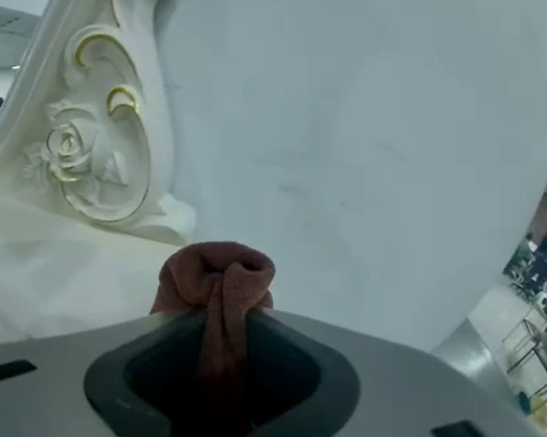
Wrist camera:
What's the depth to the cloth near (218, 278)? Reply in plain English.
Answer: The depth of the cloth near (218, 278) is 10.1 centimeters.
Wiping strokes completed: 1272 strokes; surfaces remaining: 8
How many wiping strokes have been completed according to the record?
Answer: According to the record, 1272 strokes have been completed.
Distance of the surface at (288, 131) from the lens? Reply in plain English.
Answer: The surface at (288, 131) appears at a camera distance of 15.9 centimeters.
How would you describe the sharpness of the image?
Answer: The image is somewhat soft and lacks fine detail.
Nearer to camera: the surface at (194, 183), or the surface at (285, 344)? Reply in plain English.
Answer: The surface at (194, 183) and the surface at (285, 344) differ in depth, and the closer of them is the surface at (285, 344).
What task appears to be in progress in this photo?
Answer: Wiping a white surface
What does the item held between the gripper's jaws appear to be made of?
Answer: It appears to be made of soft, towel-like fabric.
